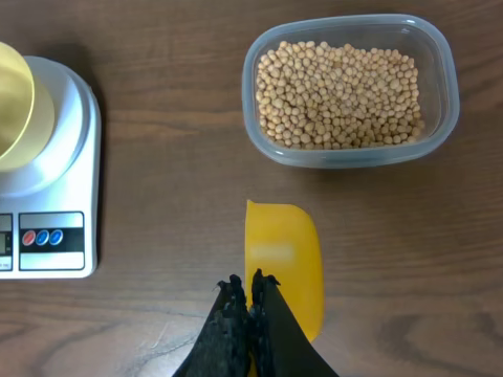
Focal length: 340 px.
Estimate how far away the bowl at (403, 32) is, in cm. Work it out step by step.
True size ≈ 16.2 cm
Opposite edges: (242, 100), (457, 82)
Size in pixels = √((457 - 242)² + (100 - 82)²) = 216 px
Depth = focal length · true size / size in pixels = 340 · 16.2 / 216 = 25.5 cm
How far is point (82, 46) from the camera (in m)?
0.376
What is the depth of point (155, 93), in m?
0.355
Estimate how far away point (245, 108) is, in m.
0.268
